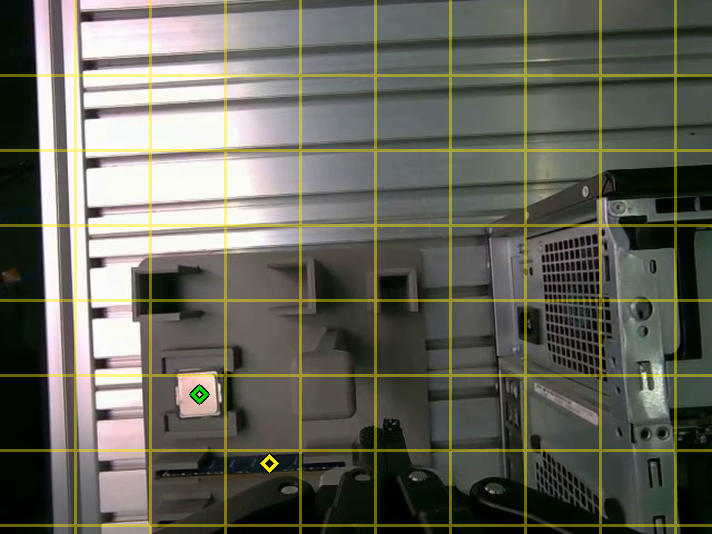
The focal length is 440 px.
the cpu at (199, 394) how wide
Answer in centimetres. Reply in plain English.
Probably around 3.4 centimetres.

